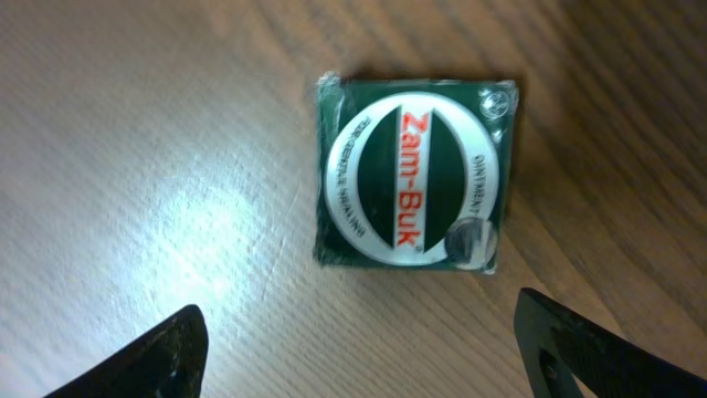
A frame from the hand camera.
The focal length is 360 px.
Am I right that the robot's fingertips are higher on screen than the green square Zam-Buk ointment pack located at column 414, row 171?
No.
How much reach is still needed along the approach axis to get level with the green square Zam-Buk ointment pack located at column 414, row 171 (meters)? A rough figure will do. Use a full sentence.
Projected onto the approach axis, the distance from the fingertips to the green square Zam-Buk ointment pack located at column 414, row 171 comes to 0.04 m.
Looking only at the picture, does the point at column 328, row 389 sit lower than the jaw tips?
Yes.
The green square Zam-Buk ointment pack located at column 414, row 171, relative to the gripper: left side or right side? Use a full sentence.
Compared with the jaws, the green square Zam-Buk ointment pack located at column 414, row 171 is off to the right.
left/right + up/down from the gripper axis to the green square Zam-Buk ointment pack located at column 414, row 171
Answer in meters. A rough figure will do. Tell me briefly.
Shift 0.02 m right and 0.03 m up.
